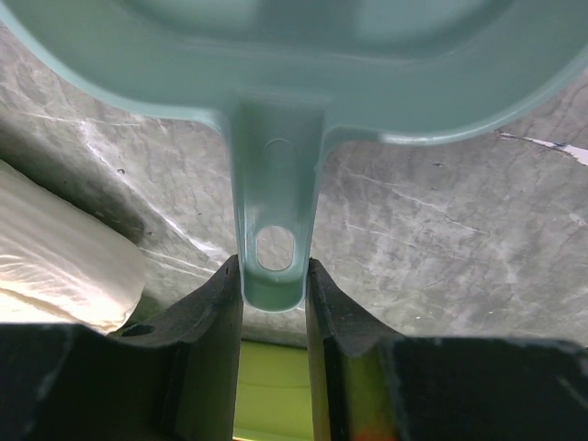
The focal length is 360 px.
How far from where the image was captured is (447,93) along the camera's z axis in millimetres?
99

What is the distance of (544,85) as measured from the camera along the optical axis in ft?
0.276

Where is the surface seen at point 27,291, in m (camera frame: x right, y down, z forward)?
(-0.115, 0.030, 0.154)

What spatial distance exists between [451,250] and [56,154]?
19.6 centimetres

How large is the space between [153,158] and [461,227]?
143 millimetres

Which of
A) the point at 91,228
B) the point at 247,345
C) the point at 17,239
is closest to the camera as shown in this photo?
the point at 17,239

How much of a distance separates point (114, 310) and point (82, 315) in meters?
0.015

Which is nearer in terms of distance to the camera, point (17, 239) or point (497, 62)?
point (497, 62)

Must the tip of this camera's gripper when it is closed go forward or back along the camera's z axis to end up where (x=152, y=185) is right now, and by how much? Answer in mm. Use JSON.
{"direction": "forward", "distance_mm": 25}

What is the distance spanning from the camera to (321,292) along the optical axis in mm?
104

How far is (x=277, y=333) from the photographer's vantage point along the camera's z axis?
0.995 ft

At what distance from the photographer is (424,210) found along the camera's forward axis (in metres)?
0.160

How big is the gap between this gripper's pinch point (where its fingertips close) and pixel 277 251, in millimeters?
33

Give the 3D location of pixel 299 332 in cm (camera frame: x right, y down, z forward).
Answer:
(0.6, 8.9, 29.3)

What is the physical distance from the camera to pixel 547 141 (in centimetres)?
12.4

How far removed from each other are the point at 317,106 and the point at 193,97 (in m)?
0.035

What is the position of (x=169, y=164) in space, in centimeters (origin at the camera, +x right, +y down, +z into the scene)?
(-5.5, -2.6, 16.1)

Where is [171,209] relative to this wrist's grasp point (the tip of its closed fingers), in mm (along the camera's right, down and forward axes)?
(-57, -24, 38)

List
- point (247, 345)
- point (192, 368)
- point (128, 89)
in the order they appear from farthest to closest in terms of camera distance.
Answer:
point (247, 345) > point (128, 89) > point (192, 368)

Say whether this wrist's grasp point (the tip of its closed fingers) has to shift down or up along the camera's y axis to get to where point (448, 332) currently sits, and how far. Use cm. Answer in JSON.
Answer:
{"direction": "down", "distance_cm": 6.0}

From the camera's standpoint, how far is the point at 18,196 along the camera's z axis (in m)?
0.153

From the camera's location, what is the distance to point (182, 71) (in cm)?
10.6

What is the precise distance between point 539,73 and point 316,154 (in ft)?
0.194

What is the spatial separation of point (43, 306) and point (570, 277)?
25.5cm

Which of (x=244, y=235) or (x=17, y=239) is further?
(x=17, y=239)

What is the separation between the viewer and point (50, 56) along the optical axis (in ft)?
0.282

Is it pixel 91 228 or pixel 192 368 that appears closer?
pixel 192 368
